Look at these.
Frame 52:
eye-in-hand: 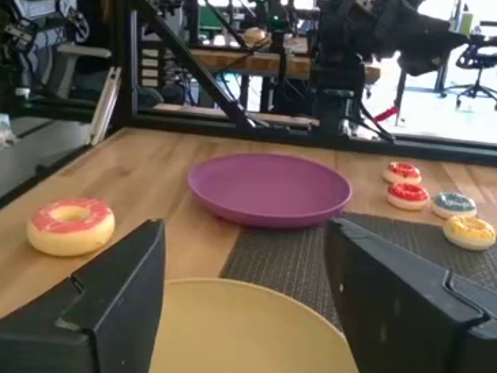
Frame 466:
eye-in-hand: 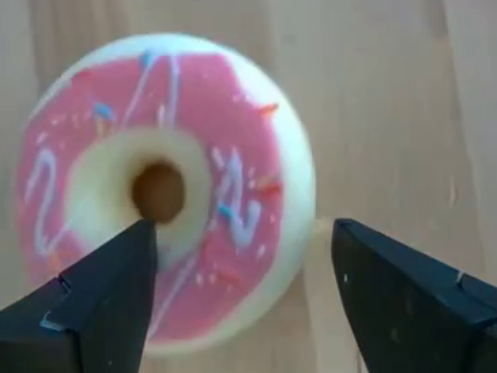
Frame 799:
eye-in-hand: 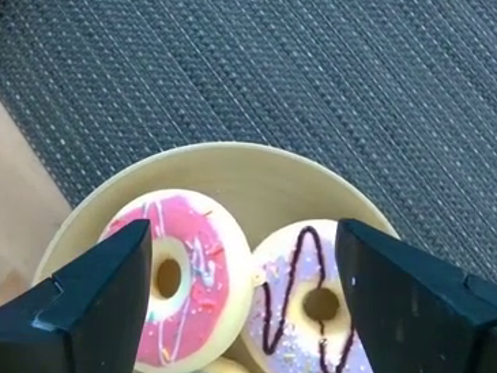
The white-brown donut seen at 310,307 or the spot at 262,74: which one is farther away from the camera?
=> the spot at 262,74
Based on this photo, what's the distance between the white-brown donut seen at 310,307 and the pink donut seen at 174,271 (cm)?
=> 6.6 centimetres
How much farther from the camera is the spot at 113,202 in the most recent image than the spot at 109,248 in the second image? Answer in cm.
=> 13.5 centimetres
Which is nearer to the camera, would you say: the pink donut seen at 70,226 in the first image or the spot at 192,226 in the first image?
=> the pink donut seen at 70,226 in the first image
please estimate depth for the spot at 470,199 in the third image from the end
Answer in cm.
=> 60.1 centimetres
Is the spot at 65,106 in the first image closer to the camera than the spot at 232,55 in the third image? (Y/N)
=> N
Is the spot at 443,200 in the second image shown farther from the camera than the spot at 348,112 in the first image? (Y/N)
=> N
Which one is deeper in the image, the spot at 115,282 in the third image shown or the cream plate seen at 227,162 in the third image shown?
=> the cream plate seen at 227,162 in the third image shown
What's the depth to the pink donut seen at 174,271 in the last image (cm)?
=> 20.5 centimetres
